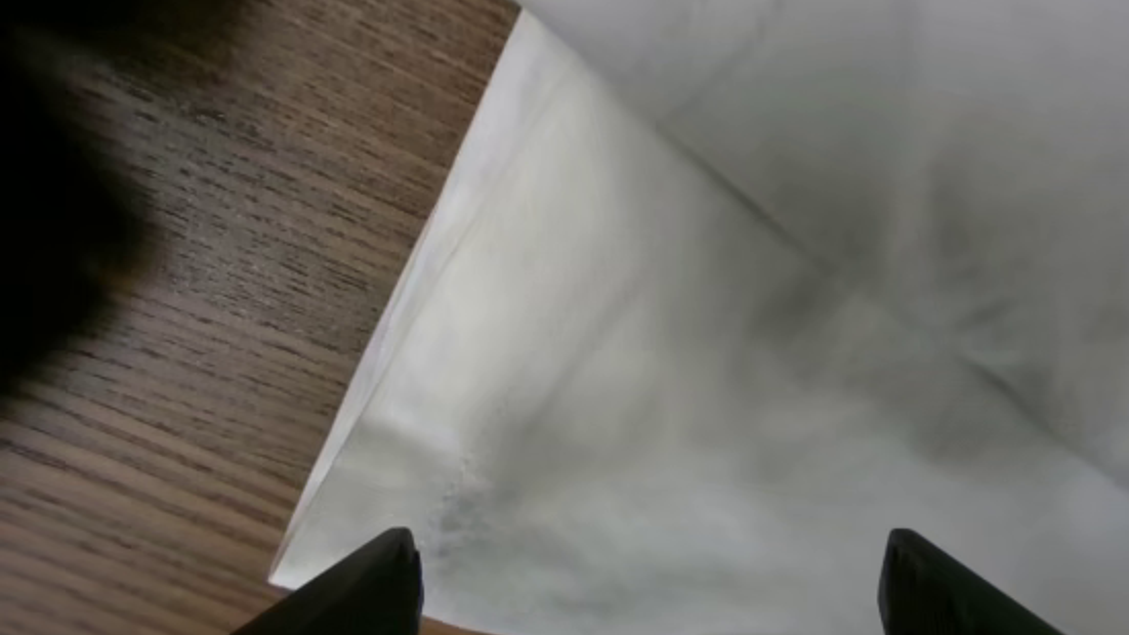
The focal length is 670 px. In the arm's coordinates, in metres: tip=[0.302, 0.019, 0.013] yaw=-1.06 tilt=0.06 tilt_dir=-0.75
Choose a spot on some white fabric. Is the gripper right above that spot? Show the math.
White fabric: at (793, 343)
Spot straight below the gripper: (644, 454)
Gap right in the picture ≈ 0.024 m
Gap up in the picture ≈ 0.022 m
Picture right, in the arm's axes = (cos(yaw), sin(yaw)) = (cos(-1.06), sin(-1.06)) = (0.489, -0.872)
Picture up, in the arm's axes = (-sin(yaw), cos(yaw)) = (0.872, 0.489)
Move = gap right × picture right + gap up × picture up = 0.024 × (0.489, -0.872) + 0.022 × (0.872, 0.489) = (0.031, -0.010) m
Target = tip + move = (0.302, 0.019) + (0.031, -0.010) = (0.333, 0.009) m
Length of the move = √(0.031² + (-0.010)²) = 0.033 m
Lined up (within 0.02 m)? 0.033 ≥ 0.02, so no
